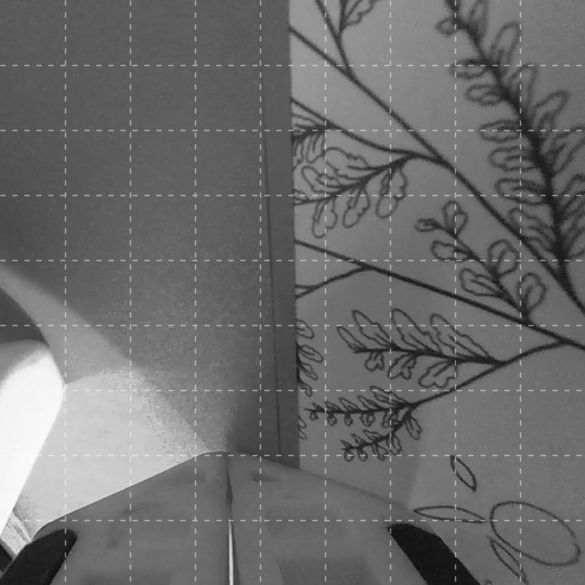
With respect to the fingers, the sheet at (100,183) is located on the left.
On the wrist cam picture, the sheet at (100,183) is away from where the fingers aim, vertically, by 0.056 metres up.
